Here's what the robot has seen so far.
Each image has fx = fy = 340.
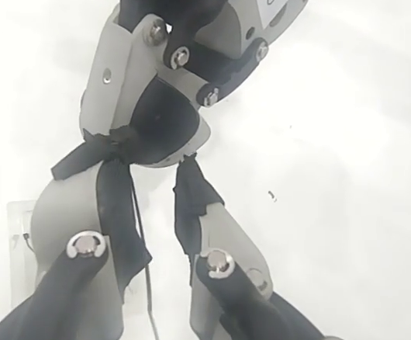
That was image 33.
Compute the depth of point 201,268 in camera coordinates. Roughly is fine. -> 0.09 m.
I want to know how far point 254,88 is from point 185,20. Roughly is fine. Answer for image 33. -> 0.26 m.
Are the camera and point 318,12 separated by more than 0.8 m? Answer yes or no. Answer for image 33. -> No.
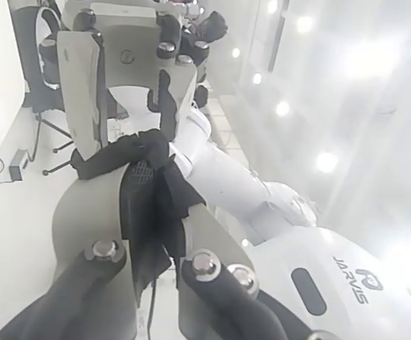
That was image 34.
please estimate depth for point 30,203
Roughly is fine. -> 2.73 m.
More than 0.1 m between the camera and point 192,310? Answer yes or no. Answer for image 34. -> No.
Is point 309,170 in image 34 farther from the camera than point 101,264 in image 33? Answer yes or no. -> Yes.
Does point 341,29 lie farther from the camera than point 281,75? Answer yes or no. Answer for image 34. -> No.
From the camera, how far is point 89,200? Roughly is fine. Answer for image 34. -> 0.11 m.
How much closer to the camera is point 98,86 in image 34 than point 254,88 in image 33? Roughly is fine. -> 0.20 m.
